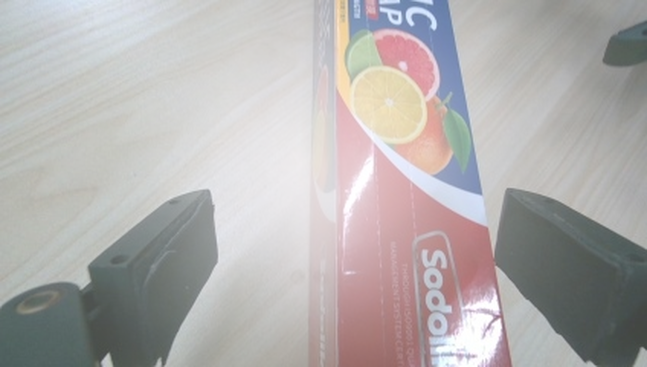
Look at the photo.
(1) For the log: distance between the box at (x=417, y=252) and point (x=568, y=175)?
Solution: 0.142 m.
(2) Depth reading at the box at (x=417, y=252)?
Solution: 0.102 m.
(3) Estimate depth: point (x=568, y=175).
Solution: 0.187 m.
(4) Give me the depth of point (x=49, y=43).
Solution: 0.156 m.
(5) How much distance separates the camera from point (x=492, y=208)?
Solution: 0.171 m.
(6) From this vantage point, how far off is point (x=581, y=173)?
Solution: 0.189 m.
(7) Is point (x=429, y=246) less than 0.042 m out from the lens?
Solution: No.
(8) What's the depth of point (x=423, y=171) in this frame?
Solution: 0.111 m.
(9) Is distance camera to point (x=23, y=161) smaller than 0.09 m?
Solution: No.
